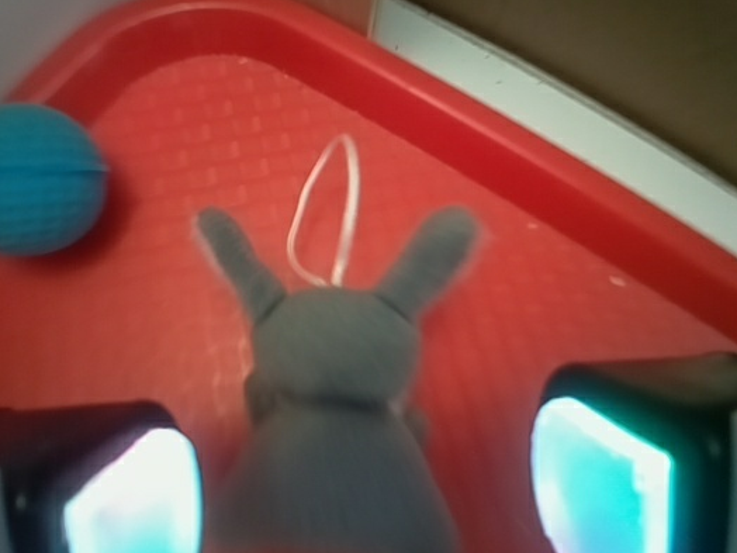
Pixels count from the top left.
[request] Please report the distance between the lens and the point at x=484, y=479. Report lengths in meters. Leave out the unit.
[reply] 0.131
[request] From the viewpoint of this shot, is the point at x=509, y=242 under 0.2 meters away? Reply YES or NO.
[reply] YES.
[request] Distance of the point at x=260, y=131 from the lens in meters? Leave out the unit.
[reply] 0.154
